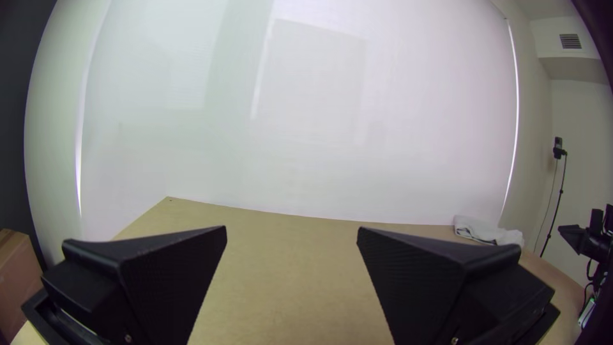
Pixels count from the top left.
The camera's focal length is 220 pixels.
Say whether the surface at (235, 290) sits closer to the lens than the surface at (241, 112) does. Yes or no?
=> yes
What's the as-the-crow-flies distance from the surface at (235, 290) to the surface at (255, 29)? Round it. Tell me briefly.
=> ~59 cm
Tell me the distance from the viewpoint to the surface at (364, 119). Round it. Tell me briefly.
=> Roughly 57 cm.
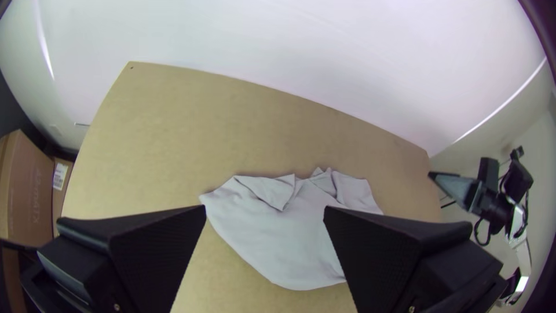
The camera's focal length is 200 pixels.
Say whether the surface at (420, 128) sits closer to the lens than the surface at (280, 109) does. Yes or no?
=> no
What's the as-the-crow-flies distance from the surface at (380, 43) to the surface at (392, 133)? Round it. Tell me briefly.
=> ~40 cm
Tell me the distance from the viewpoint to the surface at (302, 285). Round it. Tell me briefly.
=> Roughly 29 cm.
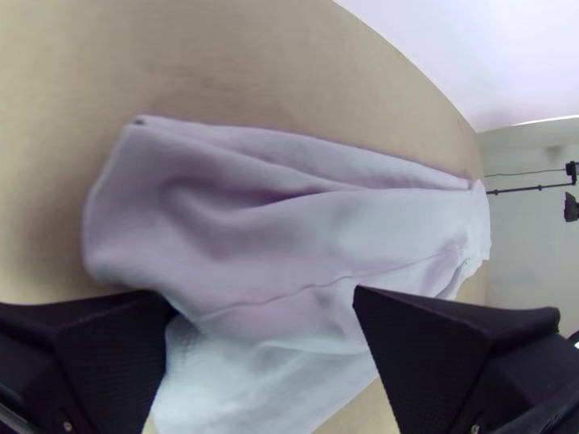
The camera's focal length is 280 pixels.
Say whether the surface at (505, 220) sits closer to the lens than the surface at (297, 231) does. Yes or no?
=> no
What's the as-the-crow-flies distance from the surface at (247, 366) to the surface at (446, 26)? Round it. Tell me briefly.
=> ~43 cm
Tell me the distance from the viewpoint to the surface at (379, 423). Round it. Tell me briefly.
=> Roughly 23 cm.
